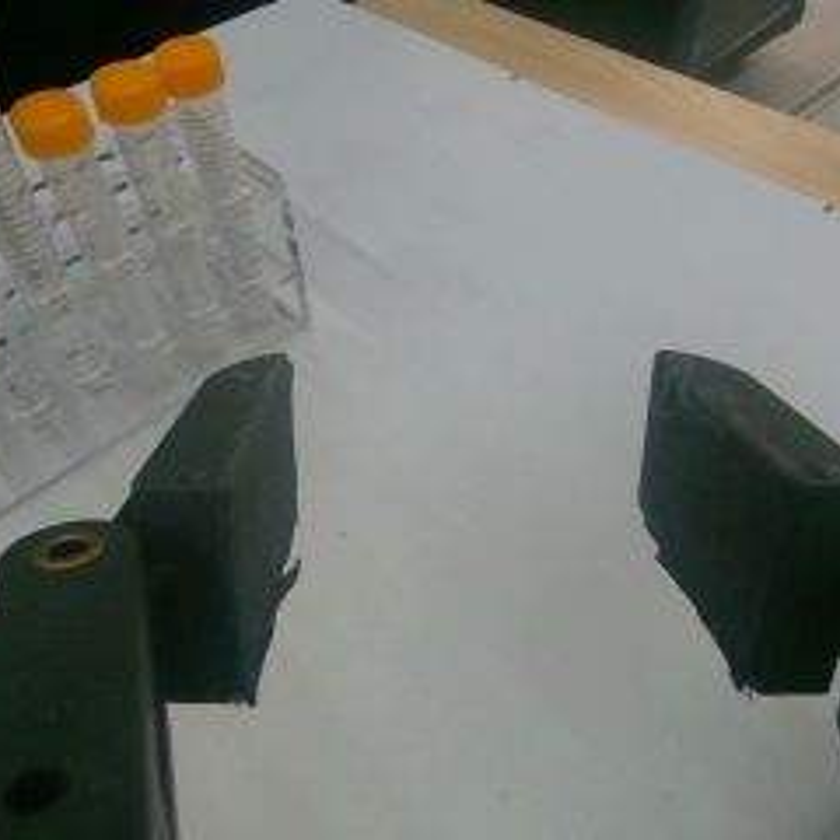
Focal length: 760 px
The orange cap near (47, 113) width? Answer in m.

0.019m

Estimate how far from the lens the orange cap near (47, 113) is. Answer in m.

0.214m

